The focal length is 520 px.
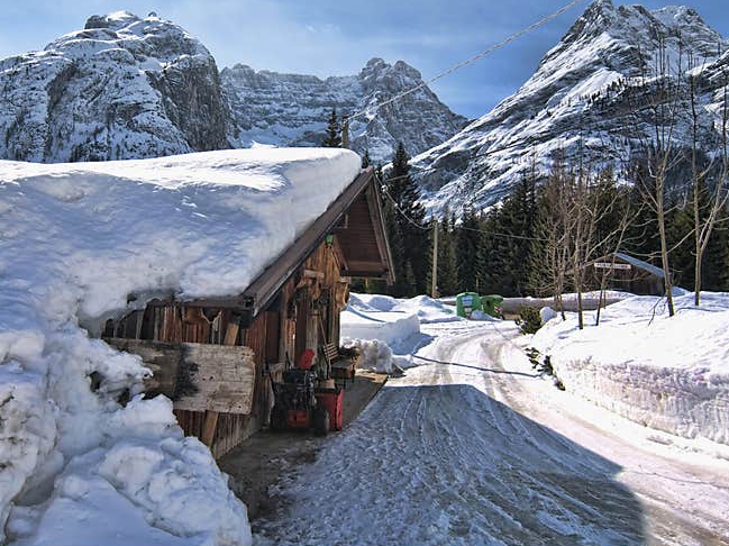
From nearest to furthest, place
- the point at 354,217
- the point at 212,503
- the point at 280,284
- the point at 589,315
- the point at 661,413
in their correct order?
the point at 212,503 < the point at 280,284 < the point at 661,413 < the point at 354,217 < the point at 589,315

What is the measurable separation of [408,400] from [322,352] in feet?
7.13

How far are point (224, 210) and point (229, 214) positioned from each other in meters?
0.10

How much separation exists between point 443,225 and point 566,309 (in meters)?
29.4

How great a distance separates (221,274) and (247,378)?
1225 millimetres

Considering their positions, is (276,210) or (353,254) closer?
(276,210)

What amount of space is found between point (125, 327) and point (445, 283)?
47.8 metres

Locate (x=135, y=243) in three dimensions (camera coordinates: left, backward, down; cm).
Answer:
(255, -563, -33)

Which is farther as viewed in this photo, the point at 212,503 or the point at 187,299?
the point at 187,299

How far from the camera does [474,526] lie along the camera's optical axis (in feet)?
16.3

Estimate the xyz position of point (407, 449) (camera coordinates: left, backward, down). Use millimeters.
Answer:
(-594, -7684, 2541)

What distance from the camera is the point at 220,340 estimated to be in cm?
701

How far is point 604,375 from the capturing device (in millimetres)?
10725

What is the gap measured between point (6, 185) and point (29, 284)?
176 centimetres

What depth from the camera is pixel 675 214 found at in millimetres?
47191

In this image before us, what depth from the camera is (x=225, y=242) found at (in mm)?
6028

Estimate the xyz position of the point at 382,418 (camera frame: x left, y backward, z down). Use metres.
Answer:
(-0.31, -9.85, 2.69)

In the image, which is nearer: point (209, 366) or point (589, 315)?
point (209, 366)

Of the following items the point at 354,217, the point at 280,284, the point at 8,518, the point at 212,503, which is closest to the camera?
the point at 8,518

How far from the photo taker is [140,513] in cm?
369

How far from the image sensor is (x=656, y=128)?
14.9 meters

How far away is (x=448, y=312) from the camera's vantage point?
119 feet

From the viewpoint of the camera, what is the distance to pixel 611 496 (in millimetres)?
6017
